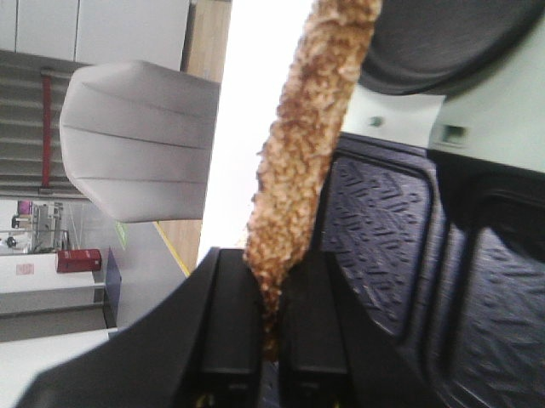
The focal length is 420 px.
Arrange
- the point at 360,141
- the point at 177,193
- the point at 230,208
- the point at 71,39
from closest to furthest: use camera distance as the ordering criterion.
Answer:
1. the point at 360,141
2. the point at 230,208
3. the point at 177,193
4. the point at 71,39

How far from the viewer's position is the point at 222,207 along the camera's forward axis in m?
0.617

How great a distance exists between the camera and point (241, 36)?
59.6 centimetres

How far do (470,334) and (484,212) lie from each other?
63mm

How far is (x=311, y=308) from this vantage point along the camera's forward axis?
8.6cm

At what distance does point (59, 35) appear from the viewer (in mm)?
2548

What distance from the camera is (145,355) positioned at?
68 millimetres

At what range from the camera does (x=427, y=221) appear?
236 mm

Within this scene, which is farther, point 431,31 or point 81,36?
point 81,36

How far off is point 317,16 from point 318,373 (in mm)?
74

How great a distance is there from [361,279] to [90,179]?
1145 mm

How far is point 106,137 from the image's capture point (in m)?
1.266

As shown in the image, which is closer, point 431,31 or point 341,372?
point 341,372

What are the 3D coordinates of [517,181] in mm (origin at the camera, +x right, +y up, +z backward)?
(112, 2, -194)

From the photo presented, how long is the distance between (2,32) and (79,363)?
292.6 centimetres

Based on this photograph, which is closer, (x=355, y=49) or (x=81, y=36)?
(x=355, y=49)

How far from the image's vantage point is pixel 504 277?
201 millimetres

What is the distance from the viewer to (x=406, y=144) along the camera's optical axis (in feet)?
0.814

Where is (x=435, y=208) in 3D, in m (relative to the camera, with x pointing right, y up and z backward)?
(0.090, -0.013, -0.232)

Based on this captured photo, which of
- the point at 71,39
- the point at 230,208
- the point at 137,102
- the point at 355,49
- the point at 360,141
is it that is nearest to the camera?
the point at 355,49

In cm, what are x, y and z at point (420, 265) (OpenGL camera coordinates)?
(8.4, -4.6, -23.9)
